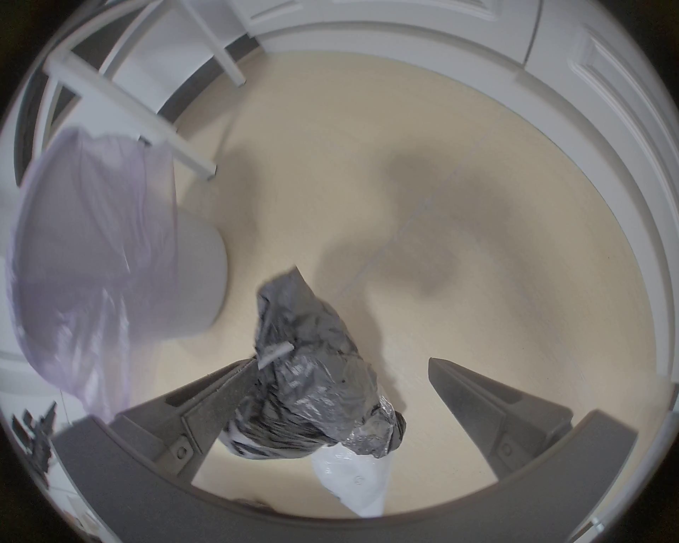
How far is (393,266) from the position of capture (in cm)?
18.1

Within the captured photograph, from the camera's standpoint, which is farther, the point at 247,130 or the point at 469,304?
the point at 247,130

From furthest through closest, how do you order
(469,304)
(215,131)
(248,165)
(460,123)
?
1. (215,131)
2. (248,165)
3. (460,123)
4. (469,304)

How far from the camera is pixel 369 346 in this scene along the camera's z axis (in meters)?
0.17

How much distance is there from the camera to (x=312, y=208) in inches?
8.51

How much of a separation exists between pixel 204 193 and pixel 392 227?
1.106 ft

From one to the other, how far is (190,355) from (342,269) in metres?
0.29

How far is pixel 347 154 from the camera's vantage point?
8.43 inches

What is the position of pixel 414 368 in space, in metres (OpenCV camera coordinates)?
(0.073, 0.093, 0.156)

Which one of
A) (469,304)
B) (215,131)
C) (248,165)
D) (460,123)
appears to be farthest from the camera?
(215,131)

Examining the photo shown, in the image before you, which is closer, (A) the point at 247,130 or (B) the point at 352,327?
(B) the point at 352,327

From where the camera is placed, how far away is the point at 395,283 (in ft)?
0.59

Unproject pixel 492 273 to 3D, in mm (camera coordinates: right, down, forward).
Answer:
(153, 1, 149)

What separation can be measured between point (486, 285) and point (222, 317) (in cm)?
32.6

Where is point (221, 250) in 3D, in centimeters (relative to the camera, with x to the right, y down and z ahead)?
(-16.2, -3.0, 22.6)

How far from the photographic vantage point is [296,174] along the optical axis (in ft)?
0.75

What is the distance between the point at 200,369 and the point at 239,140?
1.341ft

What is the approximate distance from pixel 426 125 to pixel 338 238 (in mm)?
199

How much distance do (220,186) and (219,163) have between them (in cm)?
6.3

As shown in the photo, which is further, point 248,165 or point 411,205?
point 248,165

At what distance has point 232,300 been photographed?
229 mm

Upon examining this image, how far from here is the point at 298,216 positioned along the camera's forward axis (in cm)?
22.0

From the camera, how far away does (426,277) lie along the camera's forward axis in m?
0.17
